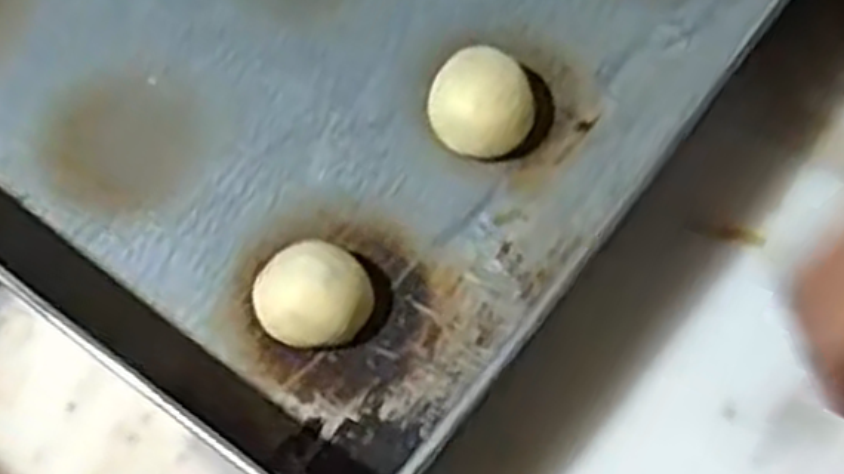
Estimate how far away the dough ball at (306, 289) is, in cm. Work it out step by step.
Endpoints: (249, 296), (376, 296)
Actual span ≈ 5.1 cm
Span in pixels = 376 − 249 = 127 px
Focal length ≈ 1090 px
Depth = focal length × actual span ÷ span in pixels = 1090 × 5.1 ÷ 127 = 43.8 cm
